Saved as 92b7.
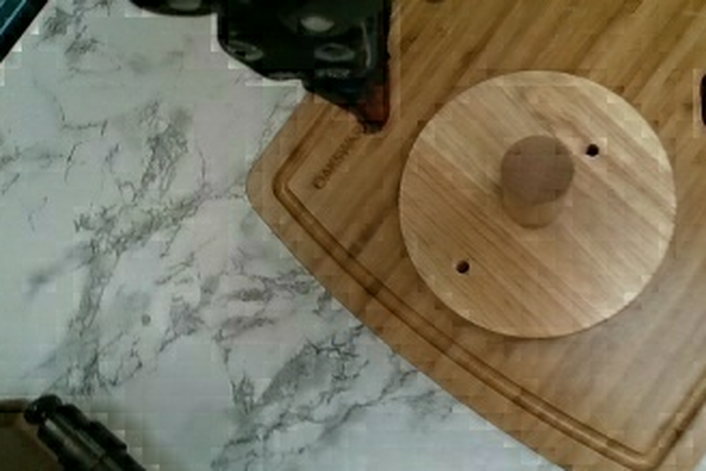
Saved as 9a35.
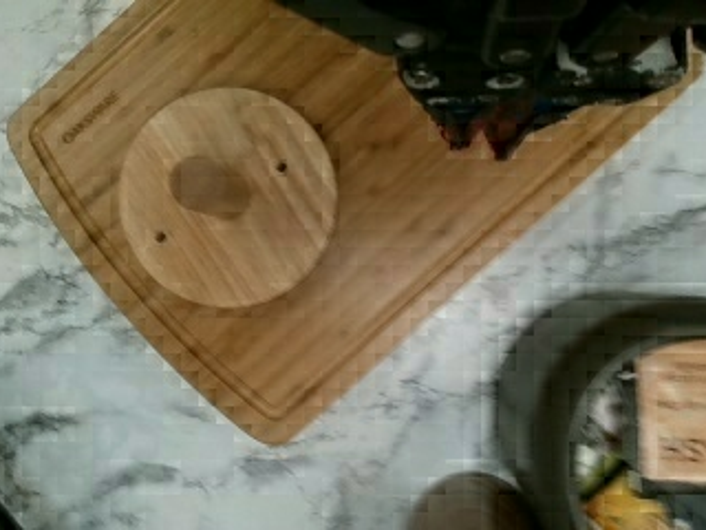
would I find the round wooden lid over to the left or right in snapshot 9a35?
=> left
